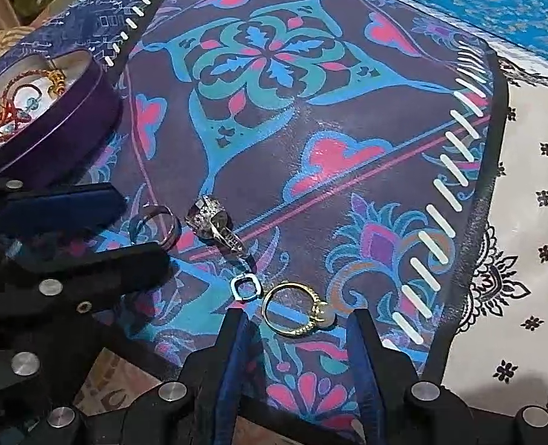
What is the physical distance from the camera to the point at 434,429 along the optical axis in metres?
0.061

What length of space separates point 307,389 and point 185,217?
3.19 inches

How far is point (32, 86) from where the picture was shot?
6.84 inches

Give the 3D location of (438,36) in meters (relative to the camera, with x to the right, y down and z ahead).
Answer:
(0.087, -0.100, 0.168)

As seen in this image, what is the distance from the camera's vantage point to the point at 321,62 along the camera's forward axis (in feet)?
0.501

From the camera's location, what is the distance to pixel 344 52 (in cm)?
15.6

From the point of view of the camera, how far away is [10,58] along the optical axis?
0.784 ft

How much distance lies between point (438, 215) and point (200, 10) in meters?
0.168

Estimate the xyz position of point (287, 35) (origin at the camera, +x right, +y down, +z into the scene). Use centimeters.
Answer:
(0.6, -9.1, 16.6)

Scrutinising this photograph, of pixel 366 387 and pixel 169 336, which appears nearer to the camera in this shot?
pixel 366 387

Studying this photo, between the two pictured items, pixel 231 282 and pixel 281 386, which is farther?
pixel 231 282

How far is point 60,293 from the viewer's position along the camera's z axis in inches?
3.67

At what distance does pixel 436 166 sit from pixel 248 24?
0.118 m

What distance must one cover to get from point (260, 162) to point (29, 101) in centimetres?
14.2

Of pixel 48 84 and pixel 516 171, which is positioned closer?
pixel 516 171

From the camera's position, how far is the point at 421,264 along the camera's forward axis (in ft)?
0.405

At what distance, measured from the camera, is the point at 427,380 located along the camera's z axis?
10.4 cm

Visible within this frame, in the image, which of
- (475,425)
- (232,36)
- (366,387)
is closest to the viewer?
(475,425)

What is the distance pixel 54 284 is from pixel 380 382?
0.302 feet

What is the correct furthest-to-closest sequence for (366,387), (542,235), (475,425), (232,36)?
(232,36) → (542,235) → (366,387) → (475,425)

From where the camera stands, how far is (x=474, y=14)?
0.271 metres

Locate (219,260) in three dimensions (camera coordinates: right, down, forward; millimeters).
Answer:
(-20, 14, 138)

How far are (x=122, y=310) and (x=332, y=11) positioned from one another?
0.178 metres
